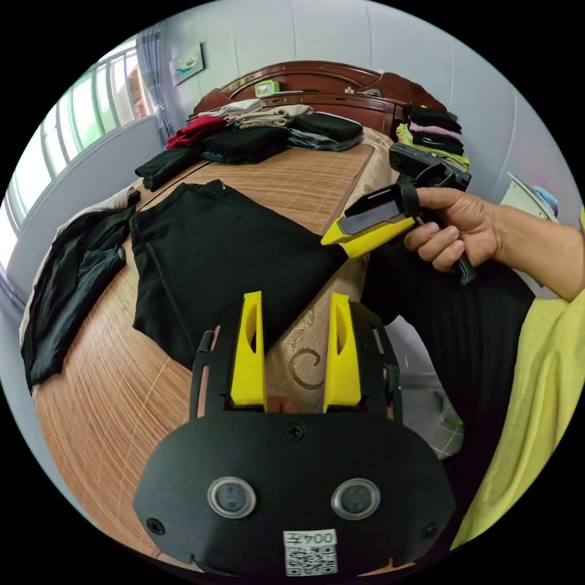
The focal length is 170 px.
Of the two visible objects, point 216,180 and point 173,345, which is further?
point 216,180

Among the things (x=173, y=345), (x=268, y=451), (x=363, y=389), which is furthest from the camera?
(x=173, y=345)

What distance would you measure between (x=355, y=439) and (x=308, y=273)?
18.7cm

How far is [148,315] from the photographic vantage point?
194mm

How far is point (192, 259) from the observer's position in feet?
0.81

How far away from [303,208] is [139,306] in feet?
1.14

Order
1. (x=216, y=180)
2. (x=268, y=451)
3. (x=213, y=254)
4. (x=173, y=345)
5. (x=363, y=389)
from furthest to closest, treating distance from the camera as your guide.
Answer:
(x=216, y=180)
(x=213, y=254)
(x=173, y=345)
(x=363, y=389)
(x=268, y=451)

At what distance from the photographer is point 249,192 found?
386 mm

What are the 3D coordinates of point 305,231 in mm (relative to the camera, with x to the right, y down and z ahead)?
(18, -98, 243)

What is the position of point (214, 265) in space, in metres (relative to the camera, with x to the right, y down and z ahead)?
(-0.117, -0.049, 0.235)

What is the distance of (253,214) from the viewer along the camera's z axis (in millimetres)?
287

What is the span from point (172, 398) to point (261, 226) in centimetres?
27.9

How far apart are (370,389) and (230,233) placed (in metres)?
0.29

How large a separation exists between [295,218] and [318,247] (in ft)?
0.38

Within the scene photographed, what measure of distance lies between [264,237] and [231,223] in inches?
3.36

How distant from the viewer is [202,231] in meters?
0.28

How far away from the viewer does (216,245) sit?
0.26 meters

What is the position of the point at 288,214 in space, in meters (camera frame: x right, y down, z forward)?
(-0.010, -0.163, 0.313)

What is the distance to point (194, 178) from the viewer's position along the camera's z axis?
516 millimetres

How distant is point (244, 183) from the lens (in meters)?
0.42

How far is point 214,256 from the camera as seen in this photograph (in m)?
0.24

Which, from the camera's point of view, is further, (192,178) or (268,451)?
(192,178)

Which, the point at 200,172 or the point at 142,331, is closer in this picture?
the point at 142,331
